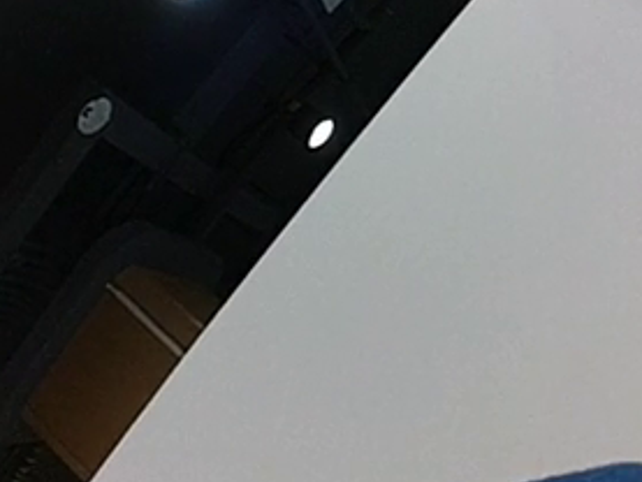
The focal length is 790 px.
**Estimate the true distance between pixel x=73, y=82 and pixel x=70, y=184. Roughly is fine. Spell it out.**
Forty centimetres

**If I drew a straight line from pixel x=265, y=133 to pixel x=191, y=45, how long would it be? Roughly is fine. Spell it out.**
Seventy centimetres

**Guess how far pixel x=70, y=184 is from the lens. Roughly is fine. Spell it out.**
Two hundred ninety-seven centimetres

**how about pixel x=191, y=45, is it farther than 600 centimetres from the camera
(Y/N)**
N

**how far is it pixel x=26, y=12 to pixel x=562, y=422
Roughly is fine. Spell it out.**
Two hundred twenty-nine centimetres

